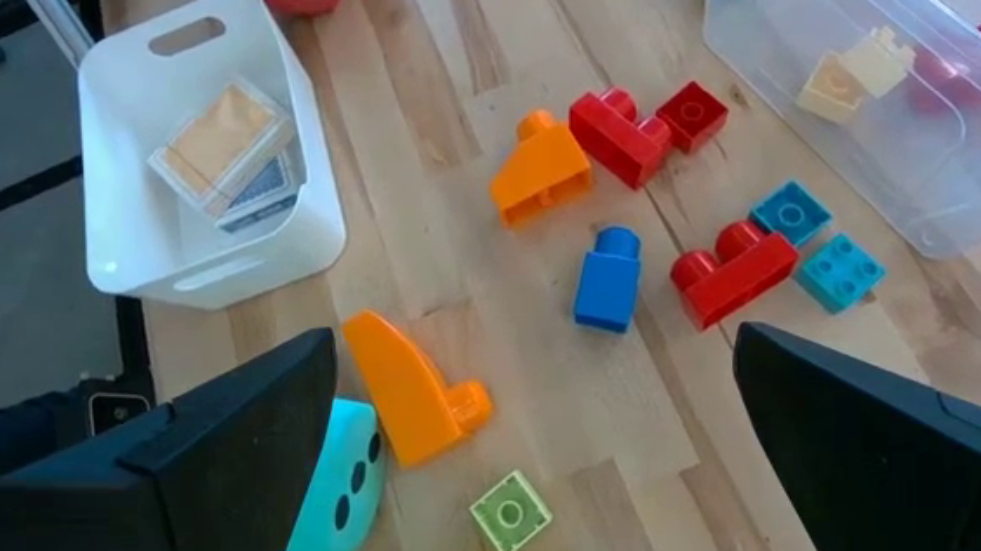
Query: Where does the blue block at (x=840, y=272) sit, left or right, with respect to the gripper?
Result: Right.
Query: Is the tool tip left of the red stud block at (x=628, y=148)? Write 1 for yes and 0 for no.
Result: 1
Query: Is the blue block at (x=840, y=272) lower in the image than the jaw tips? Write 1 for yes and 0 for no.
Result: 0.
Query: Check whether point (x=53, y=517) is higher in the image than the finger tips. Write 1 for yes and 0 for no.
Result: 0.
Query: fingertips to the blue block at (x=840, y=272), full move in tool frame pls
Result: Right: 0.180 m / down: 0.059 m / forward: 0.194 m.
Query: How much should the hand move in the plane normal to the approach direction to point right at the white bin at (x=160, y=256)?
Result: Left: 0.244 m / down: 0.078 m.
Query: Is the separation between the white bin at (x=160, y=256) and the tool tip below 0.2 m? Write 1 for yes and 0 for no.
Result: 0
